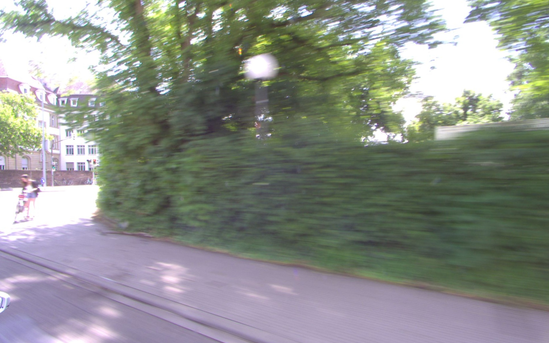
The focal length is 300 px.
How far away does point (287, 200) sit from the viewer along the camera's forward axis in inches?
199

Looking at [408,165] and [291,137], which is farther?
[291,137]

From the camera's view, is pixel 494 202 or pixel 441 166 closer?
pixel 494 202

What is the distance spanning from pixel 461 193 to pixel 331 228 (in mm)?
1896

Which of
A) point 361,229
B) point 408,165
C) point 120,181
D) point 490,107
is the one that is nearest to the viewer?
point 408,165

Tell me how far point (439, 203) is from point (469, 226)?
0.47 meters

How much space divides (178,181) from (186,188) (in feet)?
0.91

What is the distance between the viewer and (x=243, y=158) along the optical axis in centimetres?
575

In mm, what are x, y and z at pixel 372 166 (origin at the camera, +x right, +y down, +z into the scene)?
(1484, -77, 4515)

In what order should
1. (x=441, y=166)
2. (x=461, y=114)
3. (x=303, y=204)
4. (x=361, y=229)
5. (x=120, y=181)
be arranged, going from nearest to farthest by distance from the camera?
(x=441, y=166)
(x=361, y=229)
(x=303, y=204)
(x=120, y=181)
(x=461, y=114)

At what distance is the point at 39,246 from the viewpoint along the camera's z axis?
654 centimetres

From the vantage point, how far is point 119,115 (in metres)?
7.50

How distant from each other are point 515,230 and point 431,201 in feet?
3.14

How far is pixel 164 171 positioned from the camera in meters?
6.96

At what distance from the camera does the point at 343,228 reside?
4737 mm

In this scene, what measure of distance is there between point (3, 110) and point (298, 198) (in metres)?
46.9

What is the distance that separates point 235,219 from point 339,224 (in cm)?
227

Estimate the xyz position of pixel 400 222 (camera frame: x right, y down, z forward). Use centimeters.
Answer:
(181, 71, 427)

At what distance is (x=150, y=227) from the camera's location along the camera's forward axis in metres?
7.54

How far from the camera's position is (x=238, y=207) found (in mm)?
5669

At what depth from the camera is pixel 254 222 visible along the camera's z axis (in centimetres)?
547

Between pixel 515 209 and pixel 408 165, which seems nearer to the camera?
pixel 515 209

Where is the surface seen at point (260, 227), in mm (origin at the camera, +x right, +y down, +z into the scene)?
(-267, 1012, 5536)
